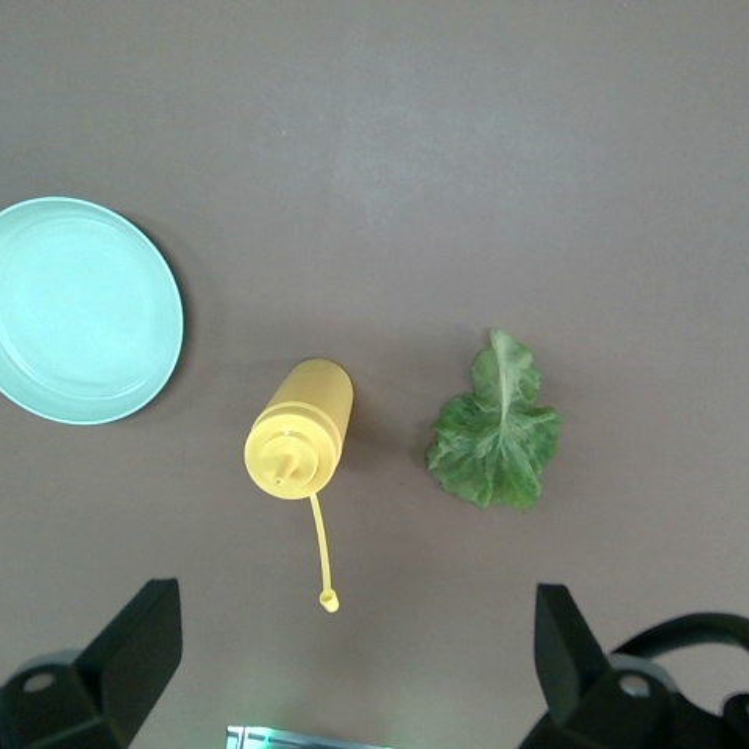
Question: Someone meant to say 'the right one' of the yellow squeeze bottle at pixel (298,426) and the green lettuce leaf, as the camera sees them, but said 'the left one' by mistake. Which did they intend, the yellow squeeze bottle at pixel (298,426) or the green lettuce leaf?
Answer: the green lettuce leaf

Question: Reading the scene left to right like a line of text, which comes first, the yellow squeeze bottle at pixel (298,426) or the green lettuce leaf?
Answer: the yellow squeeze bottle

